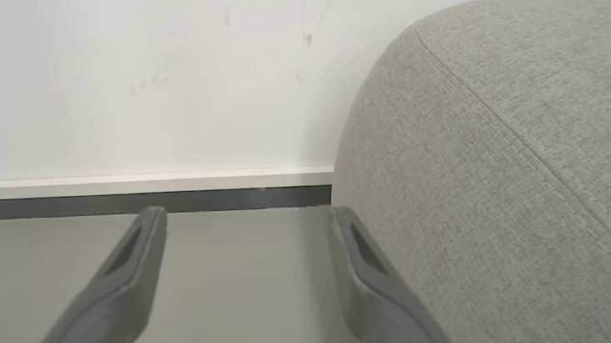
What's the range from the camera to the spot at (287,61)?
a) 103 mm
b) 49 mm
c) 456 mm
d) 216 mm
c
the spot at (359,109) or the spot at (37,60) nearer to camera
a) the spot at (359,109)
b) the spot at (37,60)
a
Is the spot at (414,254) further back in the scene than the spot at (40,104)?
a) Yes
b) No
b
